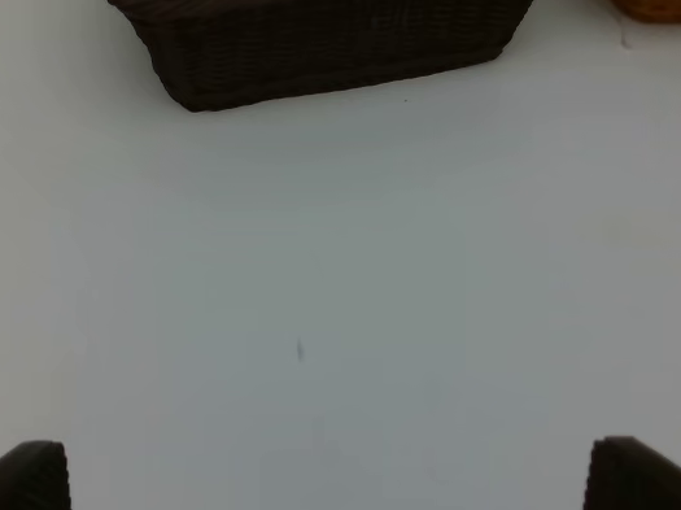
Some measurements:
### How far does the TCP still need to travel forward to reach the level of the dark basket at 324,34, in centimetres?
40.6 cm ahead.

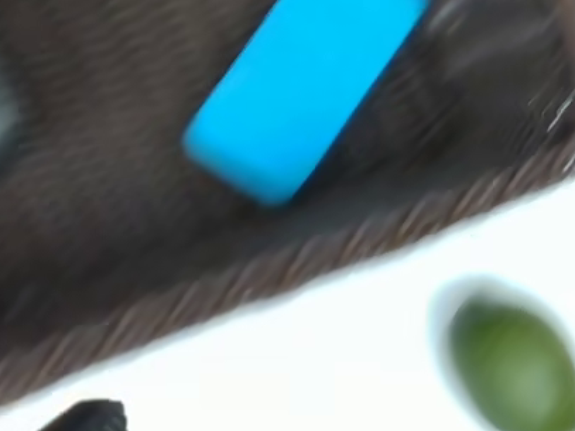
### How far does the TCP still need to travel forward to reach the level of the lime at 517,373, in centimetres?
19.3 cm ahead.

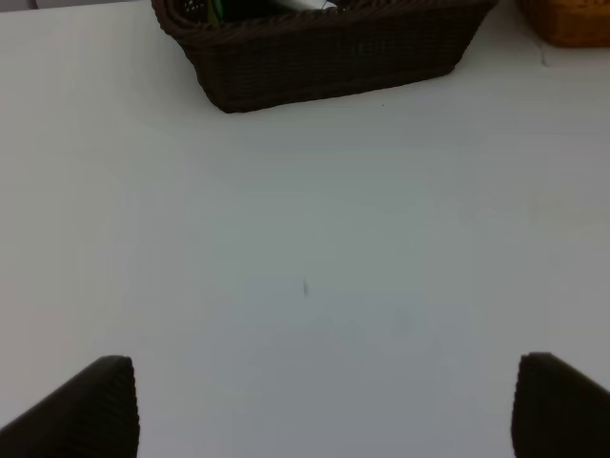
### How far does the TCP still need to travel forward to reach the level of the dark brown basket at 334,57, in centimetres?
40.9 cm ahead.

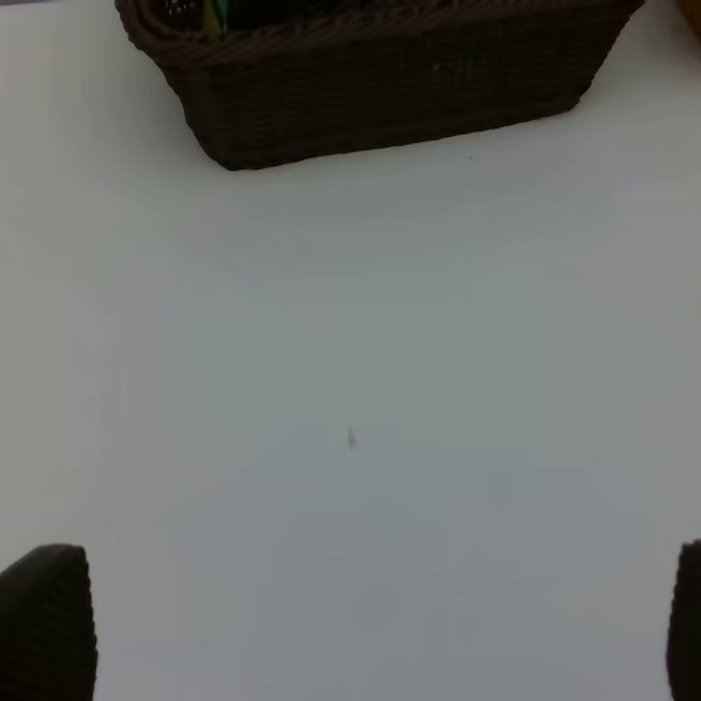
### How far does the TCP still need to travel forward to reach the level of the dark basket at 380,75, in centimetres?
40.2 cm ahead.

